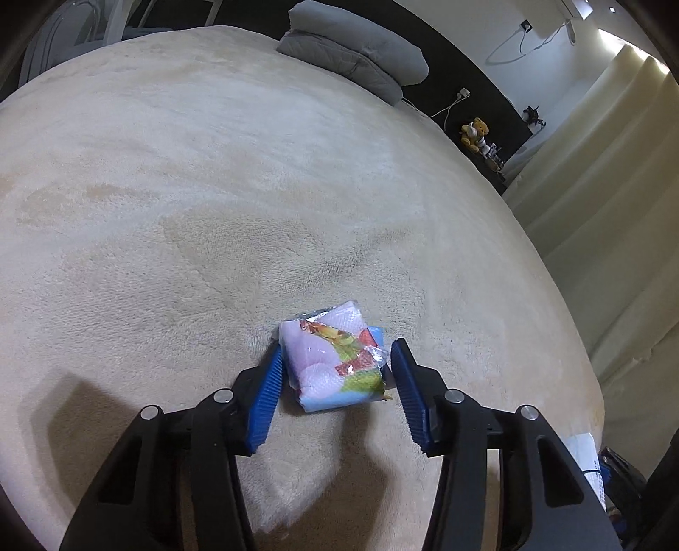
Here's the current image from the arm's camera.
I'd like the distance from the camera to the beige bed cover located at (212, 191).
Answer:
~13.1 cm
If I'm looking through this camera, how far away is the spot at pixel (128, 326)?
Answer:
~7.6 cm
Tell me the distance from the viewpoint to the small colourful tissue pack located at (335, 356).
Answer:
~10.4 cm
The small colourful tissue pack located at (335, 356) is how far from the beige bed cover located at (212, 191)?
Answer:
~11.2 cm
